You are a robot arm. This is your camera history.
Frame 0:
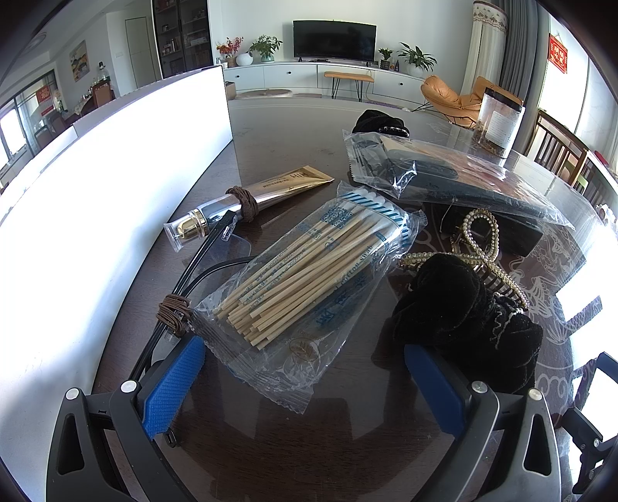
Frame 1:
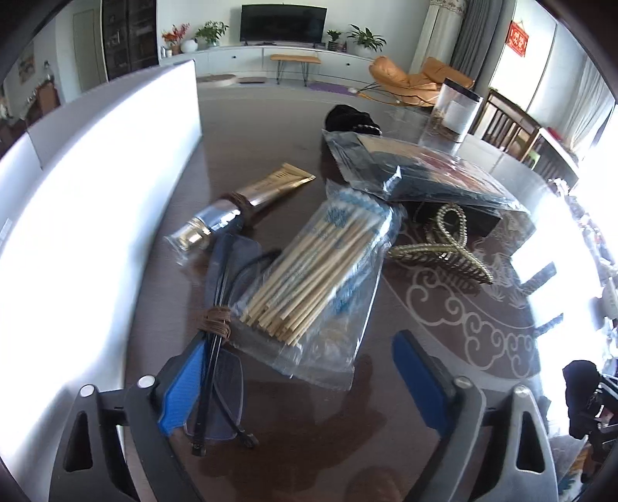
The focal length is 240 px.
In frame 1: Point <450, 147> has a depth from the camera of 12.8 inches.
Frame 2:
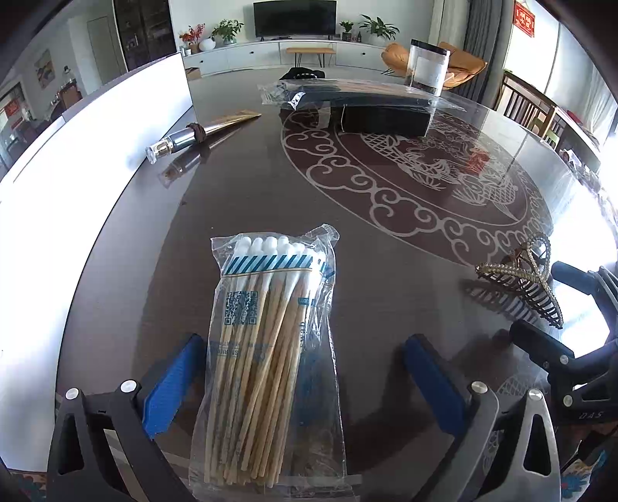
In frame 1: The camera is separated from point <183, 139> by 7.4 inches.
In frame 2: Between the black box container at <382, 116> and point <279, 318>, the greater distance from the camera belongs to the black box container at <382, 116>.
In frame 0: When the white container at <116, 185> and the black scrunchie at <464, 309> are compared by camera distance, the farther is the white container.
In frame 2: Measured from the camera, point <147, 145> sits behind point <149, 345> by 3.7 inches.
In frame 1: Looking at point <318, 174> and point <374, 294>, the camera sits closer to point <374, 294>.
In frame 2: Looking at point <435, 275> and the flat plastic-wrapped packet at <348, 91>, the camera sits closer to point <435, 275>.
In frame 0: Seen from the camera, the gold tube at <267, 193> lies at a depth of 6.4 inches.
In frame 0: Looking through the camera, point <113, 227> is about 4.4 inches away.
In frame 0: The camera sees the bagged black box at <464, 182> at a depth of 4.9 inches.
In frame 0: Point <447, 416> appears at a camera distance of 2.4 inches.
